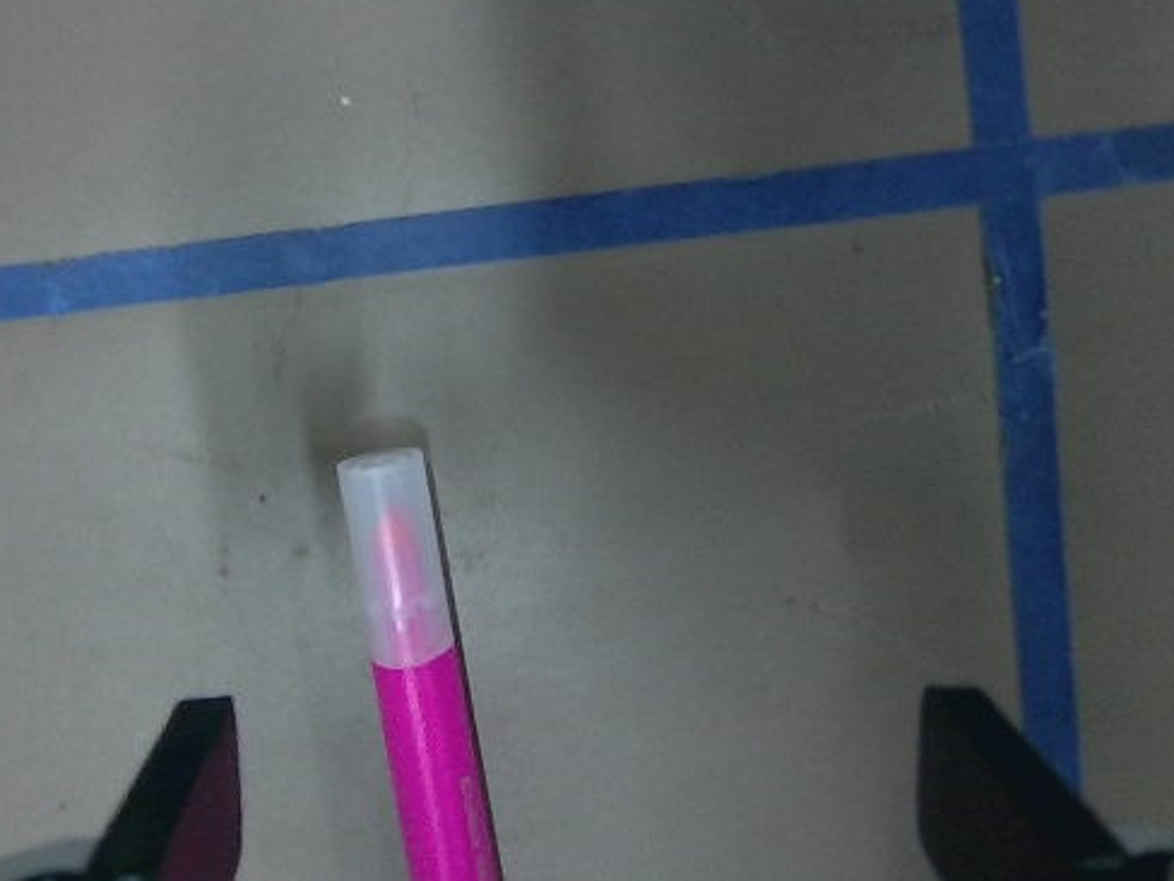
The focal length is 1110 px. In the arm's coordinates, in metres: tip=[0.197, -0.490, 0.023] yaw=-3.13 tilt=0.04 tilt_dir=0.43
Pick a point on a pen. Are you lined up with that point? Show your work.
Pen: pixel (424, 696)
Where the gripper would land: (564, 625)
Error right in the image ≈ -0.024 m
Error up in the image ≈ -0.012 m
Image right, in the arm's axes = (cos(yaw), sin(yaw)) = (cos(-3.13), sin(-3.13)) = (-1.000, -0.012)
Image up, in the arm's axes = (-sin(yaw), cos(yaw)) = (0.012, -1.000)
Move = error right × image right + error up × image up = -0.024 × (-1.000, -0.012) + (-0.012) × (0.012, -1.000) = (0.024, 0.012) m
New position = tip + move = (0.197, -0.490) + (0.024, 0.012) = (0.221, -0.478) m
Length of the move = √(0.024² + 0.012²) = 0.027 m
Lined up (within 0.02 m)? 0.027 ≥ 0.02, so no
